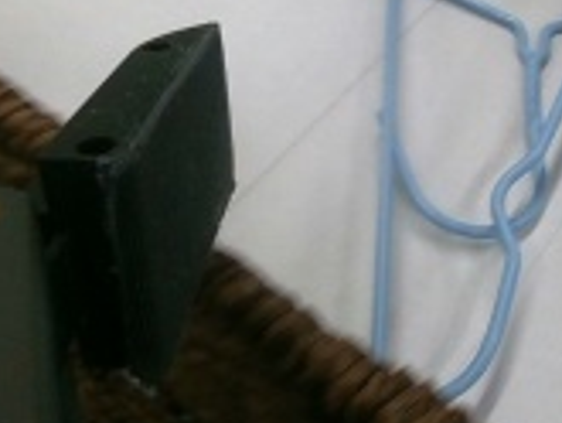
Range to point x=362, y=93? Report lengths in m. 0.271
does point x=458, y=213 sit closer to the lens than point x=195, y=202 does No.
Which is closer to where the photo was taken from, point x=100, y=257 or point x=410, y=25? point x=100, y=257
How far back from the lens is point x=529, y=254? Report lengths in m. 0.231
